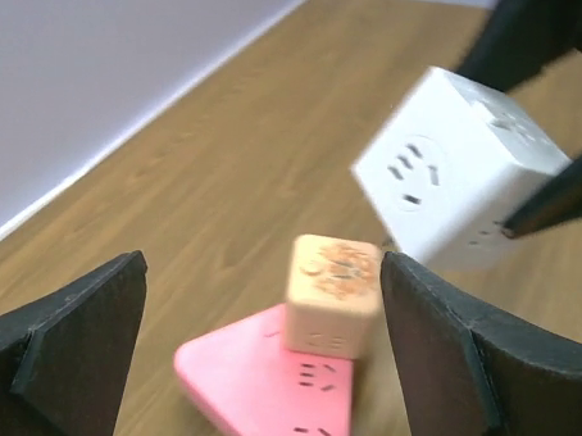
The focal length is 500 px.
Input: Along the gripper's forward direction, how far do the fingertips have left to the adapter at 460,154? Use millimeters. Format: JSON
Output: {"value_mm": 49}
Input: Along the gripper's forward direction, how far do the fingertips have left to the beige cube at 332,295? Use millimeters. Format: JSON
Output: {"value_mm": 62}
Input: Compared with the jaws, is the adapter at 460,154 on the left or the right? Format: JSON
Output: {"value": "right"}
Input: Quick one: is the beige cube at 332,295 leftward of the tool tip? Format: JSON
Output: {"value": false}
